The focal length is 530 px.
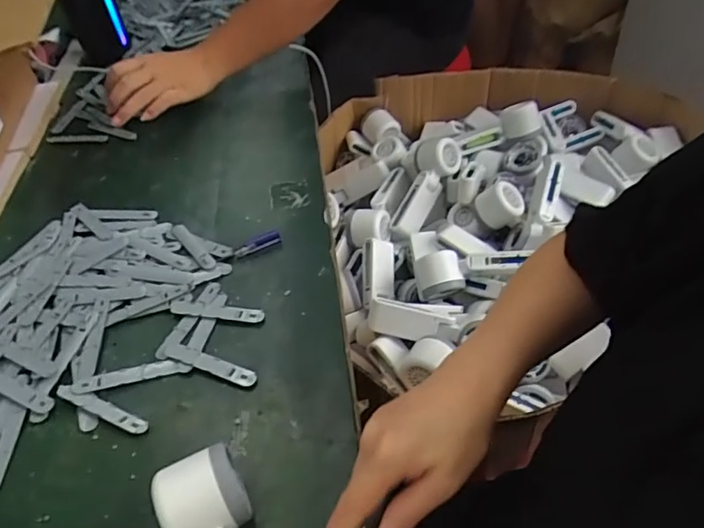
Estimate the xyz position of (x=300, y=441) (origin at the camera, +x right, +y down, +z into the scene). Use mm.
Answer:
(-42, 145, 436)

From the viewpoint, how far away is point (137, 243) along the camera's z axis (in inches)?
23.58

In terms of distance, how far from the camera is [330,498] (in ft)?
1.334

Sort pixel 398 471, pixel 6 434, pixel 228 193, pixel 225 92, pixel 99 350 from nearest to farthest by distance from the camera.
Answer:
pixel 398 471 < pixel 6 434 < pixel 99 350 < pixel 228 193 < pixel 225 92

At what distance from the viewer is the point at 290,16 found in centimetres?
84.1

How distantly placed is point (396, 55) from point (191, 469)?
1031 mm

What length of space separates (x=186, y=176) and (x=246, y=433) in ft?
1.295

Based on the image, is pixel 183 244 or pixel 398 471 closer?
pixel 398 471

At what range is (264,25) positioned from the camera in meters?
0.847

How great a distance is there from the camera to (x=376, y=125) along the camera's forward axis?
96.8cm

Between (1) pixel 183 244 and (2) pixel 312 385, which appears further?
(1) pixel 183 244

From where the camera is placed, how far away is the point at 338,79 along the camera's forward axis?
3.489 ft

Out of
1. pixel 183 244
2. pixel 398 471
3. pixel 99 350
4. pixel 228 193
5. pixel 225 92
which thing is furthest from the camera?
pixel 225 92

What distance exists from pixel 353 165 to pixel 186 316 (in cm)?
50.7

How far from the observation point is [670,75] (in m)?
0.889

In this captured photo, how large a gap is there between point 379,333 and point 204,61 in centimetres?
54.8

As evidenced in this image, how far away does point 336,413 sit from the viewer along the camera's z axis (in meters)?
0.454

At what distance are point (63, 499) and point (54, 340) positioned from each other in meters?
0.158

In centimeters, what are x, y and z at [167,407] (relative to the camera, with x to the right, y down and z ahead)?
(-16.2, 12.6, 46.6)

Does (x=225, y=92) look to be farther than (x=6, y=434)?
Yes

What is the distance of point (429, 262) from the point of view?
715 mm

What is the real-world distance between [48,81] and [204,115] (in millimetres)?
300

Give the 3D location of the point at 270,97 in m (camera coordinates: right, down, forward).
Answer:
(-0.127, -0.261, 0.832)
